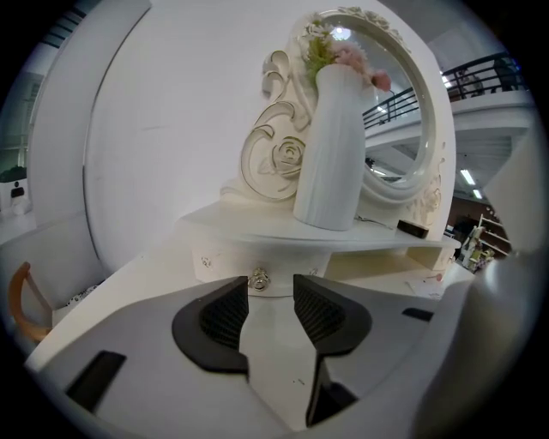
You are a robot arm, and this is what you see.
Compute the depth of the spot at pixel (333, 111) in camera coordinates. Answer in cm. About 12.7 centimetres.
Ranking the spot at pixel (390, 258) and the small metal knob at (259, 280) by distance from the camera, which comes out farther? The spot at pixel (390, 258).
Estimate how far from the lens the spot at pixel (239, 315) is. Answer in cm. About 8.6 centimetres.
how far is the small metal knob at (259, 280) from the spot at pixel (263, 205) in real life
Answer in cm. About 13.2 centimetres.
